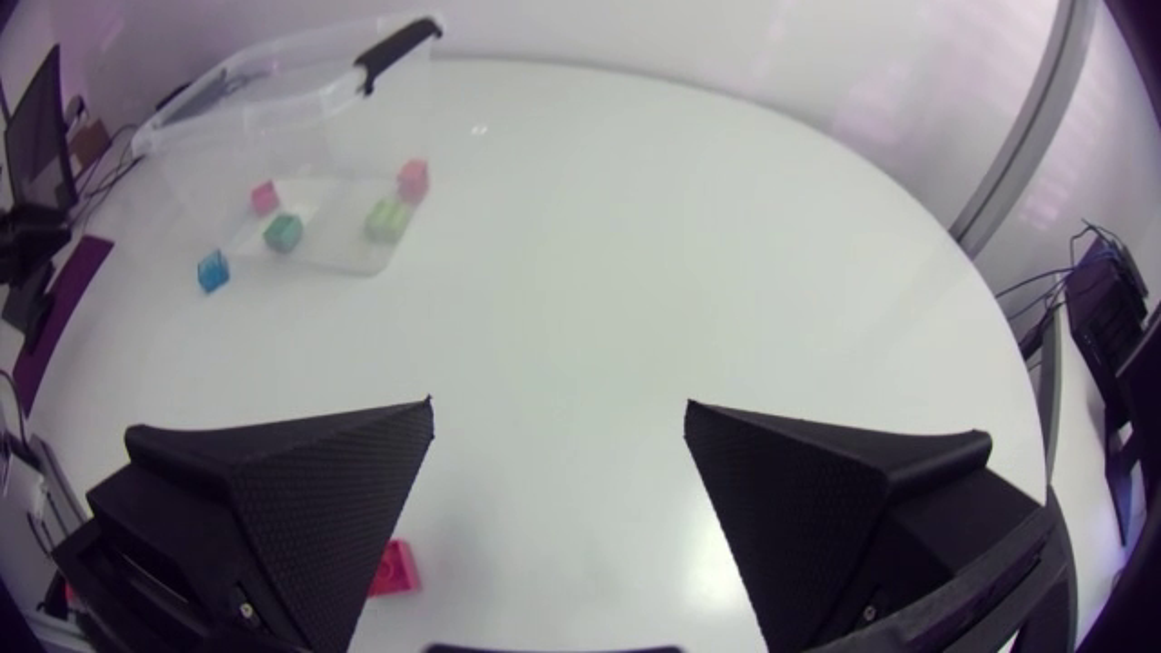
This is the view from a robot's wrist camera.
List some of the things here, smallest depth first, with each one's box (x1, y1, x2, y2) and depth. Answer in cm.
red plastic block: [368, 541, 421, 597]; 17.9 cm
clear plastic container: [132, 15, 441, 276]; 21.7 cm
pink cube: [250, 181, 279, 216]; 26.8 cm
blue cube: [198, 250, 230, 294]; 30.5 cm
green cube: [263, 214, 303, 254]; 31.3 cm
green cube: [365, 200, 414, 243]; 33.9 cm
pink cube: [397, 160, 430, 205]; 35.6 cm

